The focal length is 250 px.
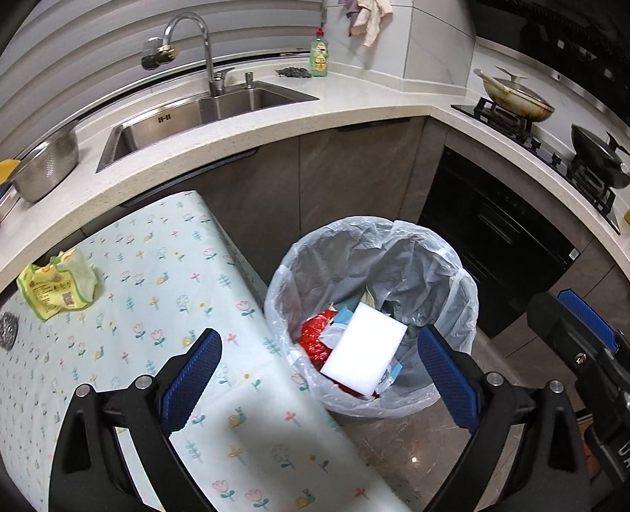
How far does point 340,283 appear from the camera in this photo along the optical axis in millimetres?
436

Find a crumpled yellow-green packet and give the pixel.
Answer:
[55,285]

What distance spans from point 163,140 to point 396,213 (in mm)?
934

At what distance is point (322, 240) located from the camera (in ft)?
1.095

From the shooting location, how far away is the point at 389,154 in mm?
747

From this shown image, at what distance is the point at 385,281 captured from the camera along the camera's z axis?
41.7 centimetres

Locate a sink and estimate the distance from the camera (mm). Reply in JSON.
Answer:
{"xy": [202, 113], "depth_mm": 728}

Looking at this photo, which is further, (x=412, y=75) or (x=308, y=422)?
(x=412, y=75)

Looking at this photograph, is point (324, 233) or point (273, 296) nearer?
point (273, 296)

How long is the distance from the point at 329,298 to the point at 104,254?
408 millimetres

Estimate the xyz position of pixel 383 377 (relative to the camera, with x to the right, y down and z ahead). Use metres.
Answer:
(0.093, 0.166, 0.305)

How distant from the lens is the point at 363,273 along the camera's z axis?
404mm

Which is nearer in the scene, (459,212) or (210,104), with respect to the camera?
(210,104)

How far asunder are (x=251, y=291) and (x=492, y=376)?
0.893 ft

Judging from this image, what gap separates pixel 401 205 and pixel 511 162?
0.547 metres

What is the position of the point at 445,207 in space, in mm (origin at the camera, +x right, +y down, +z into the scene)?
(498, -185, 854)

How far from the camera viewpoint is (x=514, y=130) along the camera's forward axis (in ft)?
2.043

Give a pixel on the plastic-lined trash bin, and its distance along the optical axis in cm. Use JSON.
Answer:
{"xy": [460, 285], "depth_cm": 28.4}

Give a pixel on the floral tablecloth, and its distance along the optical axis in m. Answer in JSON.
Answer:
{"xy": [153, 276], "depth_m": 0.283}

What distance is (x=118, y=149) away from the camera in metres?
0.489

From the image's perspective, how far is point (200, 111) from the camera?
0.720 meters

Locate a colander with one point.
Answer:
[47,166]

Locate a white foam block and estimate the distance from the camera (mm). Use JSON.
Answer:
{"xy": [364, 348], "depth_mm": 279}
